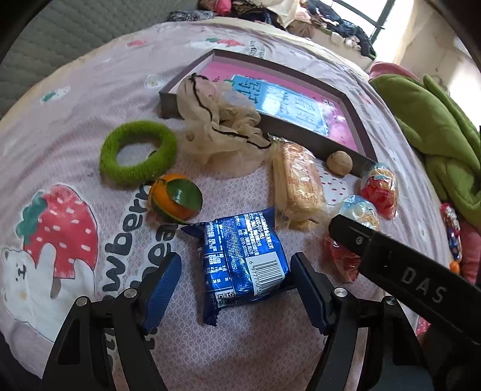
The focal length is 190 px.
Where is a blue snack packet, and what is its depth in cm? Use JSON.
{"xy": [240, 255], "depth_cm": 10.6}
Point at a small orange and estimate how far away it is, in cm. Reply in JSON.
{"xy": [176, 196], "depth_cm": 12.2}
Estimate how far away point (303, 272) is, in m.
0.09
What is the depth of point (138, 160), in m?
0.16
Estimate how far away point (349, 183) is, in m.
0.20
